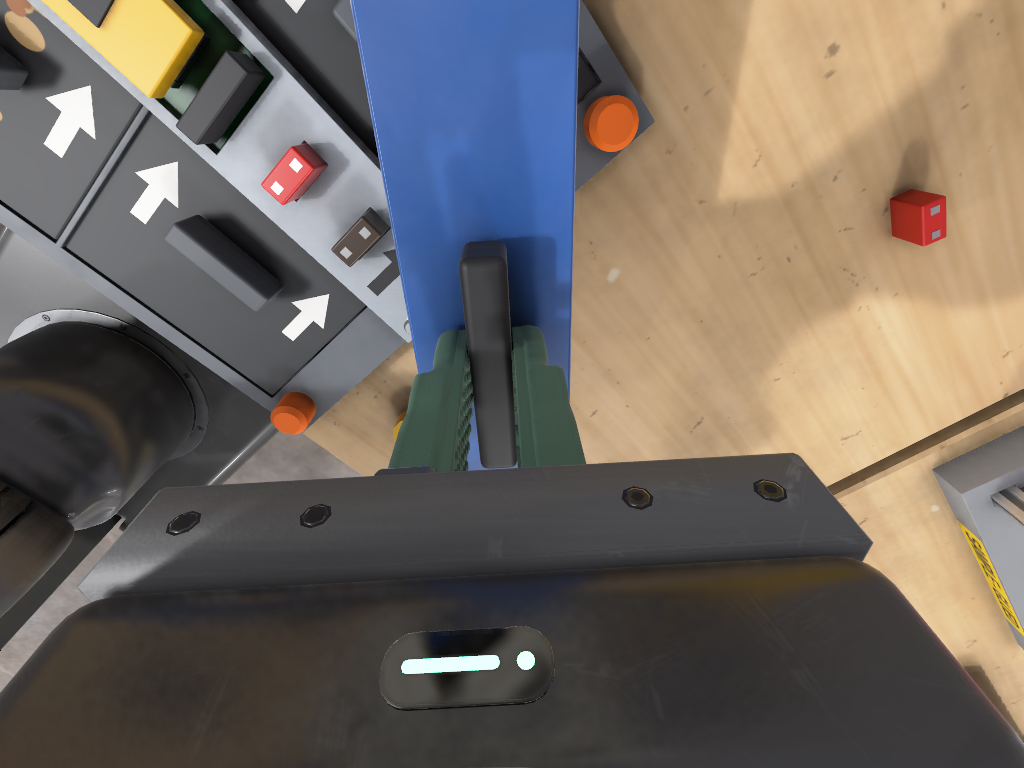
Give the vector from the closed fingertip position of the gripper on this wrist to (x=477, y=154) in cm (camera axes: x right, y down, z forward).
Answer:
(-0.3, -5.6, -3.1)

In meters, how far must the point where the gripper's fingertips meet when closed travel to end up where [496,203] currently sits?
0.05

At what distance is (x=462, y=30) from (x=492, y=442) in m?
0.12

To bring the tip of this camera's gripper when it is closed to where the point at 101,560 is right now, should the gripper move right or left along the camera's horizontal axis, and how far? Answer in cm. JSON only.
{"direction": "left", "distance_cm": 5.3}

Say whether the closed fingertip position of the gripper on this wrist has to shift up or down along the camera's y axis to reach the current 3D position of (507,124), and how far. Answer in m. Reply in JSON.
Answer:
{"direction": "up", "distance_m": 0.062}

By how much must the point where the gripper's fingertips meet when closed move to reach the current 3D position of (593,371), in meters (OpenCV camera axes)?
(0.063, 0.003, 0.147)

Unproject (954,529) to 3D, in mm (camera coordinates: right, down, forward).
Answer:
(395, 130, 405)

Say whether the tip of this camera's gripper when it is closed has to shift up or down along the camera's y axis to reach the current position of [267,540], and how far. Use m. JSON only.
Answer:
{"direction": "down", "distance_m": 0.035}

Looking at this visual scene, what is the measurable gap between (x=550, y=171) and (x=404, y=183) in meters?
0.04

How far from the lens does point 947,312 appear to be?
293 mm

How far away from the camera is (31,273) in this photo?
357 millimetres

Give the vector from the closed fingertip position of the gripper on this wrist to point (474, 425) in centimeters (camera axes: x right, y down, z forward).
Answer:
(-0.8, 2.8, 2.2)

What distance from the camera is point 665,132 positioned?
0.774 feet

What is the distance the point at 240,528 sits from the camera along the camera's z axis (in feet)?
0.23

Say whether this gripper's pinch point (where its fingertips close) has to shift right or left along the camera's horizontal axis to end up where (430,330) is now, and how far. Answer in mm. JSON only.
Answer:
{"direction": "left", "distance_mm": 22}

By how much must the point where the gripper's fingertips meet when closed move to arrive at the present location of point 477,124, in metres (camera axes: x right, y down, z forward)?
(-0.003, -0.062, -0.035)

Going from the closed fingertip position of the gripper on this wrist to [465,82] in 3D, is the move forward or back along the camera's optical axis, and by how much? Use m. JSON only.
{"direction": "back", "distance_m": 0.040}

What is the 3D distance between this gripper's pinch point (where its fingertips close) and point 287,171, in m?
0.13

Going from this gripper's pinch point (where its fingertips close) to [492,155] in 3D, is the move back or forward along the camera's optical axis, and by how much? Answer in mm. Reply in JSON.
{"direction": "back", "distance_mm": 31}
